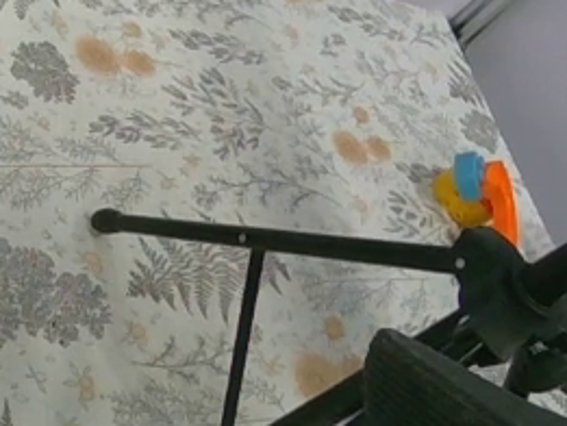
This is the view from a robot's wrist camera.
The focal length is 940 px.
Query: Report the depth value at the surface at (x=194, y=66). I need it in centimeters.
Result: 83.2 centimeters.
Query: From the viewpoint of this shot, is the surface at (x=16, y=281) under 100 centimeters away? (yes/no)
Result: Yes.
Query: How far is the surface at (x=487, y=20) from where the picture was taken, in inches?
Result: 46.4 inches.
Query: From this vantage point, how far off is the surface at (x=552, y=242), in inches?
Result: 43.2 inches.
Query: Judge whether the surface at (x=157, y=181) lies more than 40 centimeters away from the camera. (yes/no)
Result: Yes.
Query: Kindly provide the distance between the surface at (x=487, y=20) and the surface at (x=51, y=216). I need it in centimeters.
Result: 70.6 centimeters.
